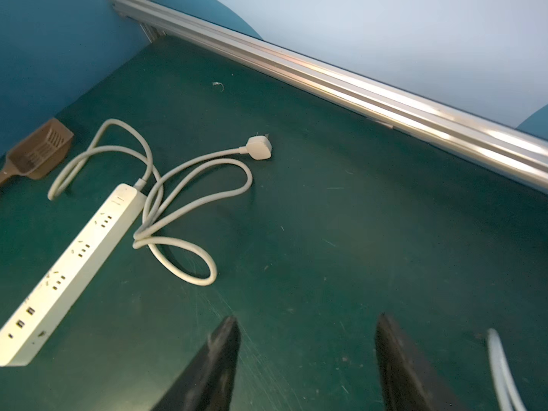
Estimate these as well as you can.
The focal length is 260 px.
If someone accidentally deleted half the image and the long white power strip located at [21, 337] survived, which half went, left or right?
right
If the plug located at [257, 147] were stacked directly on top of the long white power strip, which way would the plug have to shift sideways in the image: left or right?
left
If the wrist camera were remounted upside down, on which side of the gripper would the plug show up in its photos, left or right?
right
